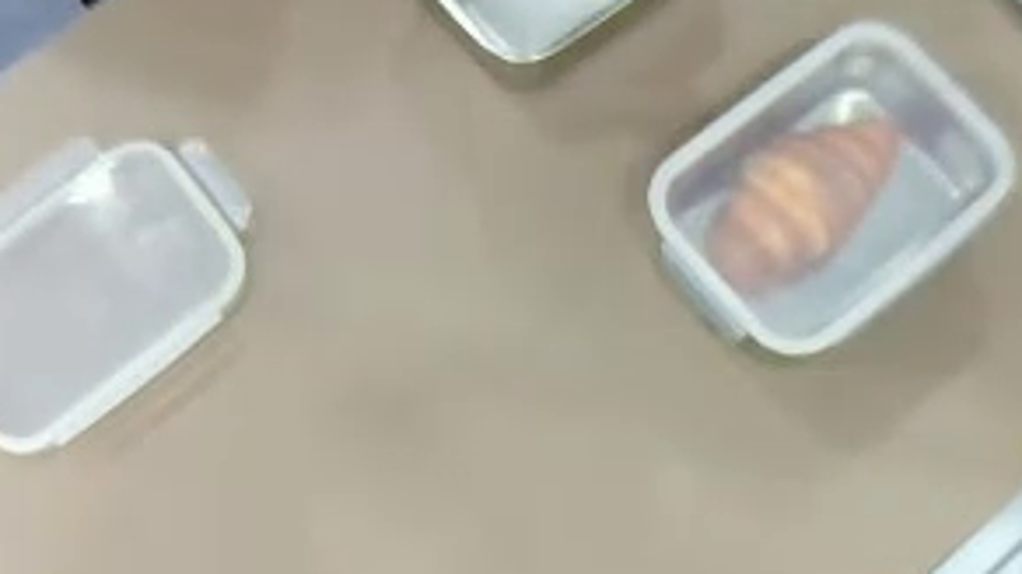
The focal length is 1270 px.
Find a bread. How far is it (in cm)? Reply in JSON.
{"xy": [810, 183], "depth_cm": 69.1}
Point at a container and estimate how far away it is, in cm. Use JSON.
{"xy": [950, 180], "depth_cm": 71.9}
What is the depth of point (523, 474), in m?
0.70
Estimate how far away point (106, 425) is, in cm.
70.8
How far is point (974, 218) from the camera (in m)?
0.66
